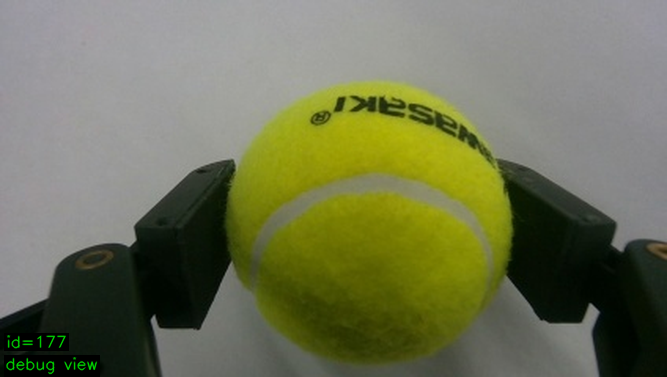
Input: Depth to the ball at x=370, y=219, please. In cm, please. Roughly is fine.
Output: 6
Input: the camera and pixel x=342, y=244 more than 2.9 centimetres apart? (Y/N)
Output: Y
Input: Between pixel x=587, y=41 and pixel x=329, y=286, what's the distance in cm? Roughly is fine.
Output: 13
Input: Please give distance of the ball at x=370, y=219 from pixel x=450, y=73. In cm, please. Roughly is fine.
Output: 9
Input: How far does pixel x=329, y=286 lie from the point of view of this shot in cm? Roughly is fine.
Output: 6
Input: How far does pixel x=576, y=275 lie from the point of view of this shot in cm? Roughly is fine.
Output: 7
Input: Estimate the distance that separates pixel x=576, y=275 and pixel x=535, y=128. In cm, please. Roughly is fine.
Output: 6
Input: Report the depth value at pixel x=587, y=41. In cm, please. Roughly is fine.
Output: 12
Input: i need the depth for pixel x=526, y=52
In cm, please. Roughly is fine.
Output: 12
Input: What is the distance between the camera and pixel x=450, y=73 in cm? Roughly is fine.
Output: 13
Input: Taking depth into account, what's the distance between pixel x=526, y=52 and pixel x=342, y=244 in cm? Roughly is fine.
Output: 11
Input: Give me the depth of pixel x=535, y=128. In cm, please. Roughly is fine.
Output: 12
